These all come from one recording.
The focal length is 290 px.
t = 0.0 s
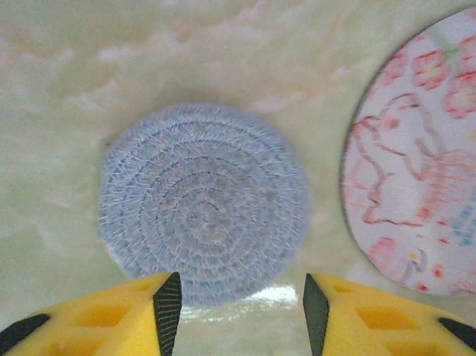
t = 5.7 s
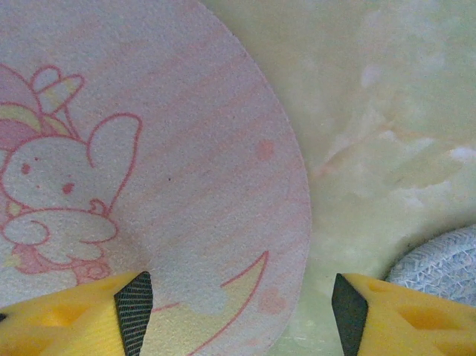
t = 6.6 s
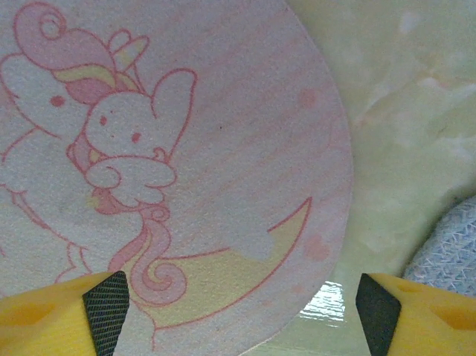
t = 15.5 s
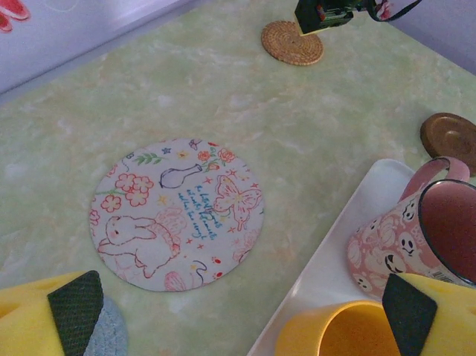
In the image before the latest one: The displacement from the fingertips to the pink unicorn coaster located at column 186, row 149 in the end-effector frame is 19 mm to the left, 32 mm up and 24 mm forward.
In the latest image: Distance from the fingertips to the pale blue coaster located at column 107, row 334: 214 mm.
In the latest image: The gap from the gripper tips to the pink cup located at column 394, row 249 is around 194 mm.
